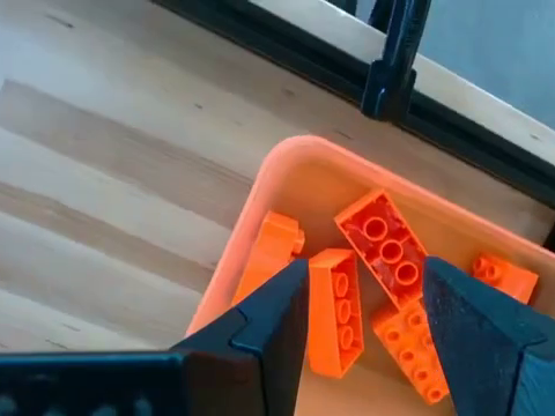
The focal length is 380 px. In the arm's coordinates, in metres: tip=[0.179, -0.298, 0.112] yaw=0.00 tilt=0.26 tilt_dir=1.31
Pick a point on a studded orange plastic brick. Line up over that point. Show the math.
Studded orange plastic brick: at (371, 224)
Going straight down, the gripper lands at: (342, 222)
Error right in the image ≈ 0.017 m
Error up in the image ≈ -0.002 m
Image right, in the arm's axes = (cos(yaw), sin(yaw)) = (cos(0.00), sin(0.00)) = (1.000, 0.000)
Image up, in the arm's axes = (-sin(yaw), cos(yaw)) = (0.000, 1.000)
Move = error right × image right + error up × image up = 0.017 × (1.000, 0.000) + (-0.002) × (0.000, 1.000) = (0.017, -0.002) m
Target = tip + move = (0.179, -0.298) + (0.017, -0.002) = (0.196, -0.300) m
Length of the move = √(0.017² + (-0.002)²) = 0.017 m
Lined up to begin with (within 0.02 m)? 0.017 < 0.02, so yes
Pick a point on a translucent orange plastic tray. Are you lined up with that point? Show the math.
Translucent orange plastic tray: at (316, 178)
Going straight down, the gripper lands at: (342, 222)
Error right in the image ≈ -0.014 m
Error up in the image ≈ 0.024 m
Image right, in the arm's axes = (cos(yaw), sin(yaw)) = (cos(0.00), sin(0.00)) = (1.000, 0.000)
Image up, in the arm's axes = (-sin(yaw), cos(yaw)) = (0.000, 1.000)
Move = error right × image right + error up × image up = -0.014 × (1.000, 0.000) + 0.024 × (0.000, 1.000) = (-0.014, 0.024) m
Target = tip + move = (0.179, -0.298) + (-0.014, 0.024) = (0.165, -0.274) m
Length of the move = √((-0.014)² + 0.024²) = 0.028 m
Lined up (within 0.02 m)? 0.028 ≥ 0.02, so no
